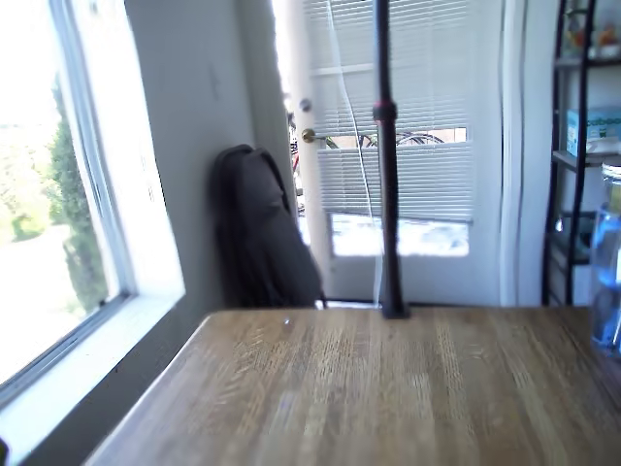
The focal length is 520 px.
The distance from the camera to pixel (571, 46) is 149 cm.
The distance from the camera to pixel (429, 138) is 170 cm.
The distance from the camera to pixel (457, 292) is 184 cm.
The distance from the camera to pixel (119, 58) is 104 cm.
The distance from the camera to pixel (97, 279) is 111 cm.
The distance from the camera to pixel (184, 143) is 124 cm.
